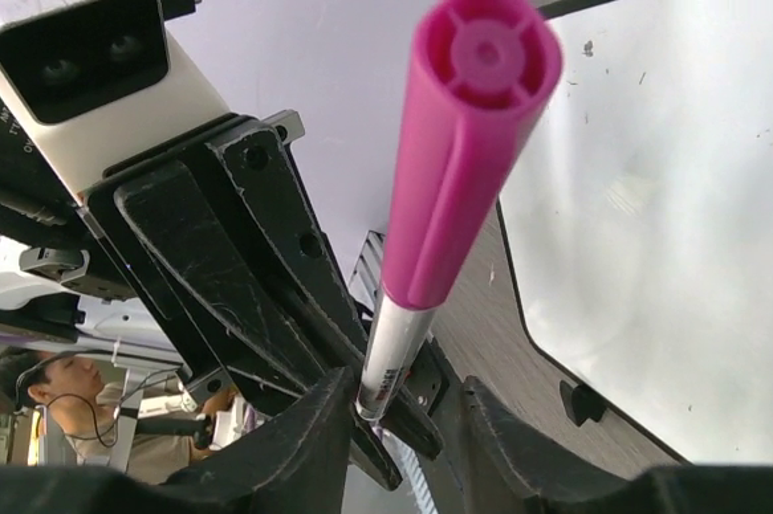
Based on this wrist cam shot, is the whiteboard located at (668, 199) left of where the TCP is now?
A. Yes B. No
B. No
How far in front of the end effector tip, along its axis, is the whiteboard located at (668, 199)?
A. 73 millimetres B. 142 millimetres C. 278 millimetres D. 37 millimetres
A. 73 millimetres
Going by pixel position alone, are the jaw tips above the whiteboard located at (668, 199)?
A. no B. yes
A. no
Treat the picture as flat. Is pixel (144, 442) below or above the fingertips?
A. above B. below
B. below
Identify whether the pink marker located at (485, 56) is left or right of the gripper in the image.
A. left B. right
B. right
